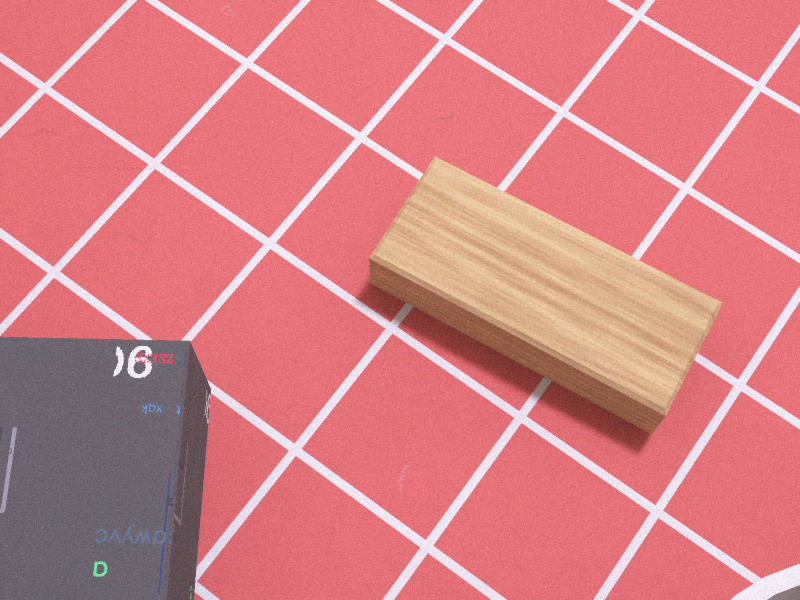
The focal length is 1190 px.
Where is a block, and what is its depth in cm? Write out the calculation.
Pixel: (544, 293)
Endpoints: (398, 213), (688, 369)
Span in the image = √((688 - 398)² + (369 - 213)²) = 329 px
Physical span ≈ 8.2 cm
Depth = focal length · physical span / span in the image = 1190 · 8.2 / 329 = 29.7 cm
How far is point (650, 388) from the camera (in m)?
0.287
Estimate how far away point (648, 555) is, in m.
0.290
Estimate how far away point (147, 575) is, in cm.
25.0
